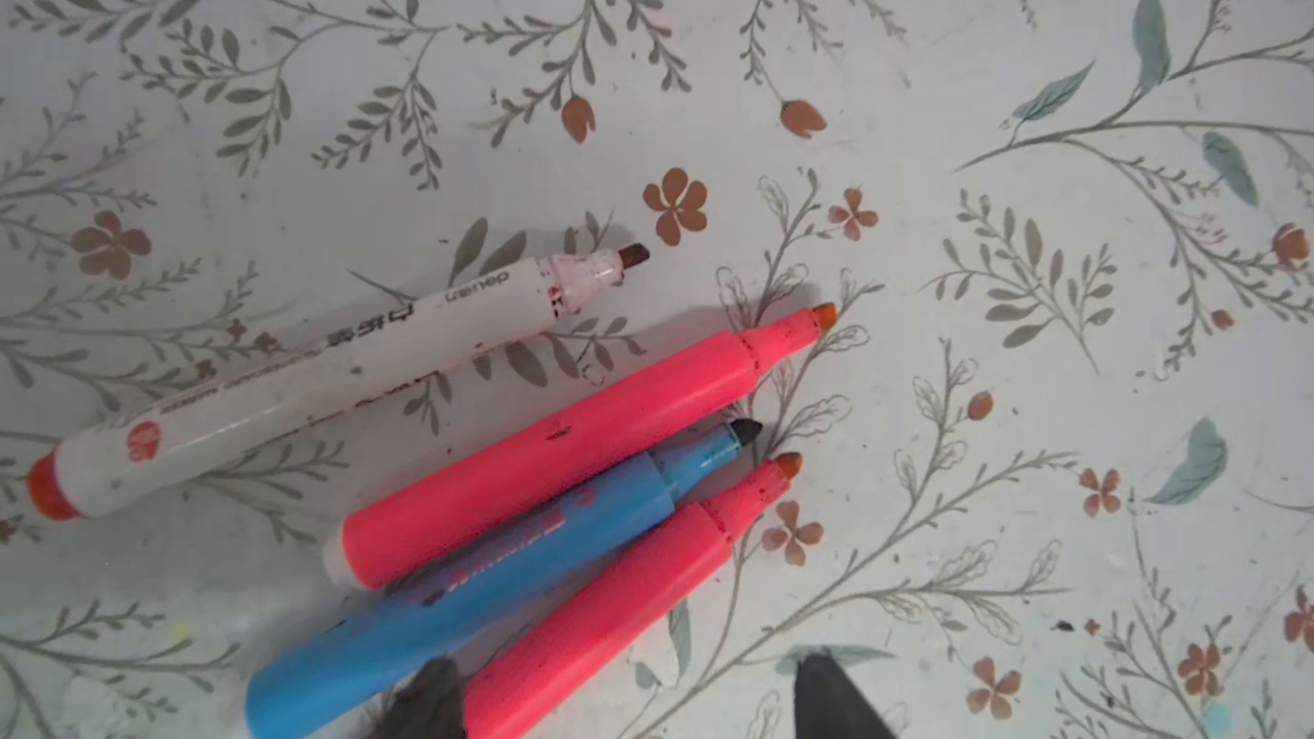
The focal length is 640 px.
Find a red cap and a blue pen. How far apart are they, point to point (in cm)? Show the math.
Red cap: pixel (46, 493), depth ≈ 12.4 cm
Blue pen: pixel (455, 598), depth ≈ 13.3 cm
Offset across the image ≈ 7.9 cm
Depth offset = 13.3 - 12.4 = 0.9 cm
Total distance = sqrt(offset across the image^2 + depth offset^2) = sqrt(7.9^2 + 0.9^2) = 8.0 cm
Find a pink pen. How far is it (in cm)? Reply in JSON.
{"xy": [673, 557], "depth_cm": 14.1}
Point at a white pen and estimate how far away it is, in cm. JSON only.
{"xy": [174, 441], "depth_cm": 12.7}
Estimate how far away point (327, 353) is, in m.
0.13
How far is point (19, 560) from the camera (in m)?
0.14
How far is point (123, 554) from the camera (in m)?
0.14
